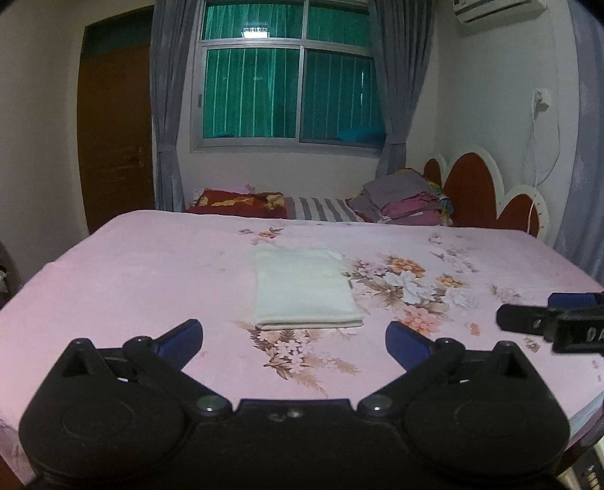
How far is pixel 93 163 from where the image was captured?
6.440 feet

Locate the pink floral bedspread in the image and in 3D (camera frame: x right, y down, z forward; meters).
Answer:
(132,279), at (-0.362, 0.051, 0.537)

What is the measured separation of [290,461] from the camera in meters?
0.04

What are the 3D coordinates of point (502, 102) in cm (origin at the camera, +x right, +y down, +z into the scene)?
(130.2, -98.2, 122.8)

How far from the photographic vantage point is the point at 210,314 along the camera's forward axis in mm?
472

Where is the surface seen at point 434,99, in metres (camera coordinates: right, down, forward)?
(1.221, -1.404, 2.007)

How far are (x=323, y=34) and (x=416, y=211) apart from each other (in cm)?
167.3

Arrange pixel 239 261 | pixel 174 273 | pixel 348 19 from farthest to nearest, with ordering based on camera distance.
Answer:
pixel 348 19 > pixel 239 261 > pixel 174 273

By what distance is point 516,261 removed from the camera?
753mm

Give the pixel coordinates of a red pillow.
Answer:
(238, 200)

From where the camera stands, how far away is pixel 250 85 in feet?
6.51

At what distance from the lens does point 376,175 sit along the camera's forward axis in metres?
2.30

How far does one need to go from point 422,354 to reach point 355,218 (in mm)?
1843

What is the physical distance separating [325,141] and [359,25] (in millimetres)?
1183

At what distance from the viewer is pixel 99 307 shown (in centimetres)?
43.9

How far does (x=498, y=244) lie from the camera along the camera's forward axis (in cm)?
87.7

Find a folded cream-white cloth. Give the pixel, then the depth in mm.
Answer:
(302, 288), 505 mm

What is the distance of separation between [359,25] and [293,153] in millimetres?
1370

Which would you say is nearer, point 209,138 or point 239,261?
point 239,261

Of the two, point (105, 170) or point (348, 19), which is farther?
point (105, 170)

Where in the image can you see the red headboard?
(476,192)

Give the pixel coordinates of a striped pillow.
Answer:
(321, 209)
